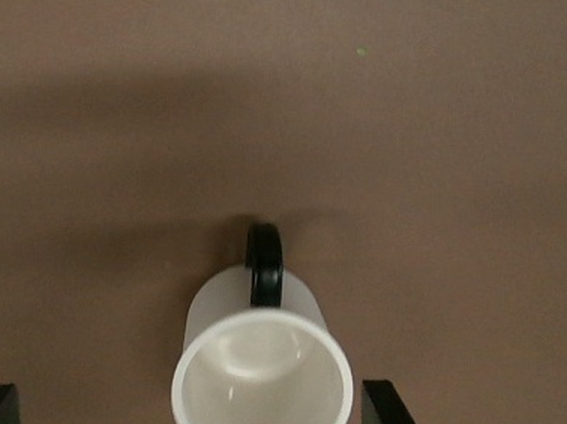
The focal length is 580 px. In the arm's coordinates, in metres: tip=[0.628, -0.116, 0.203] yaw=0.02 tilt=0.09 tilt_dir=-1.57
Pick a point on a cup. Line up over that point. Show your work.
Cup: pixel (263, 391)
Where the gripper would land: (208, 210)
Offset right in the image: about 0.035 m
Offset up in the image: about -0.122 m
Image right, in the arm's axes = (cos(yaw), sin(yaw)) = (cos(0.02), sin(0.02)) = (1.000, 0.020)
Image up, in the arm's axes = (-sin(yaw), cos(yaw)) = (-0.020, 1.000)
Move = offset right * image right + offset up * image up = 0.035 * (1.000, 0.020) + (-0.122) * (-0.020, 1.000) = (0.037, -0.121) m
Goal = tip + move = (0.628, -0.116) + (0.037, -0.121) = (0.665, -0.237) m
Distance to move = sqrt(0.037^2 + (-0.121)^2) = 0.127 m
Lined up already (within 0.02 m)? 0.127 >= 0.02, so no
